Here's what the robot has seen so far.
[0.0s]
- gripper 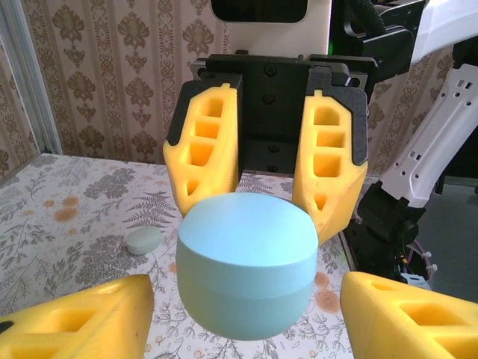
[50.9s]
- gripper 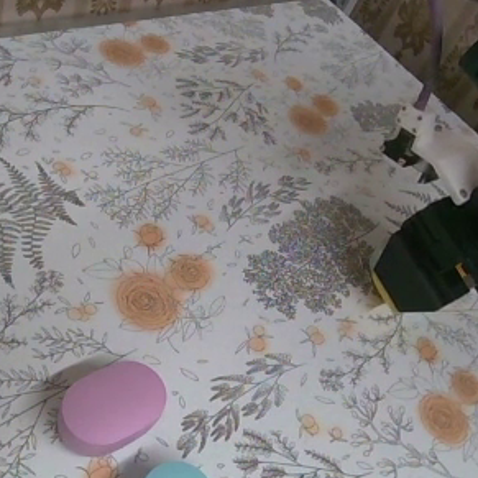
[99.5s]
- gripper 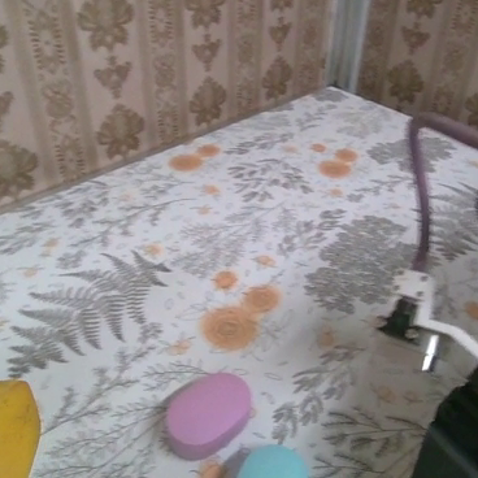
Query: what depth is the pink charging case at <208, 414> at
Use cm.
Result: Along the camera's viewing axis, the pink charging case at <208, 414> is 32.0 cm out.
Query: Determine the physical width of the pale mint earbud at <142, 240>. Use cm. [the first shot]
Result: In reality, the pale mint earbud at <142, 240> is 5.9 cm wide.
